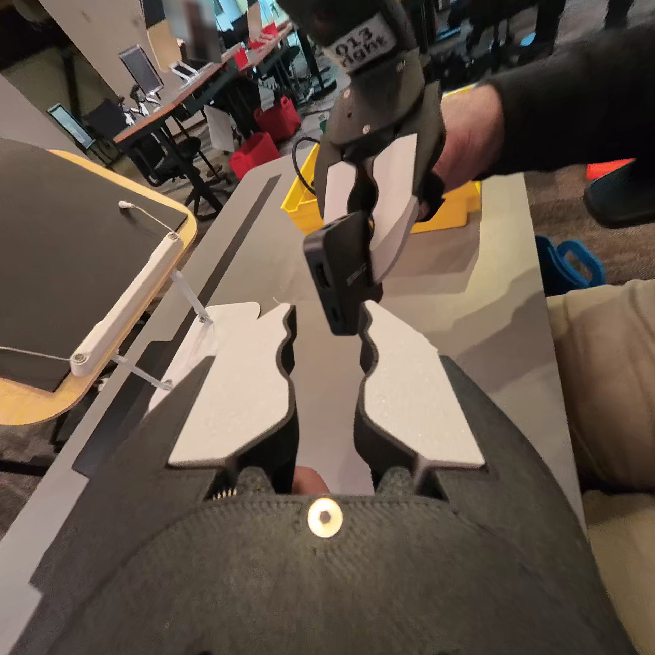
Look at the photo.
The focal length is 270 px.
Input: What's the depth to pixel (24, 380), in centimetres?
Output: 28 cm.
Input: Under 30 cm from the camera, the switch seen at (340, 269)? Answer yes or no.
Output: Yes.
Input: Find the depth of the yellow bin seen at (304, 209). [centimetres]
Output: 45 cm.
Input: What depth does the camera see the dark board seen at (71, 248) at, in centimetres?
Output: 34 cm.
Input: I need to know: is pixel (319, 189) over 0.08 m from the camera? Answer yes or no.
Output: Yes.
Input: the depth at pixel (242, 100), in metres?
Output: 2.92 m.
